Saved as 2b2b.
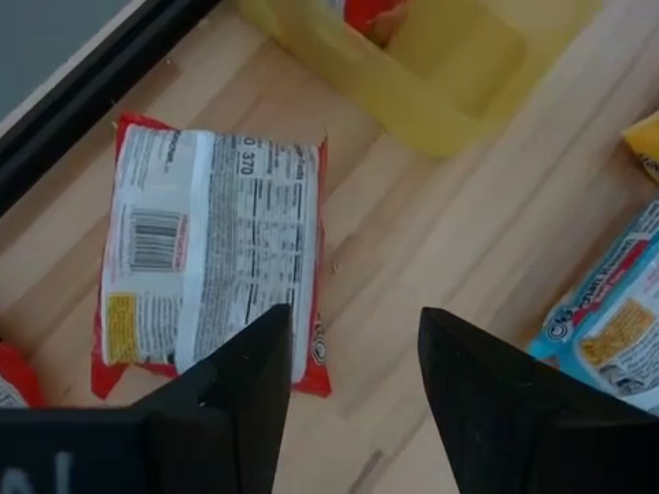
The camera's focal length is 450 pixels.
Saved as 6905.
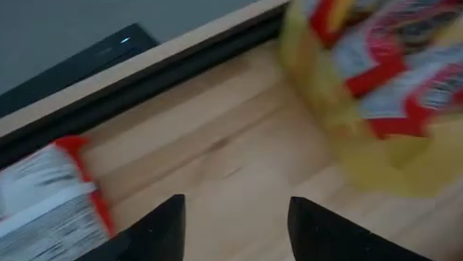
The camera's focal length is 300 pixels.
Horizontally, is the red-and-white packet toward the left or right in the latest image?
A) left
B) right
B)
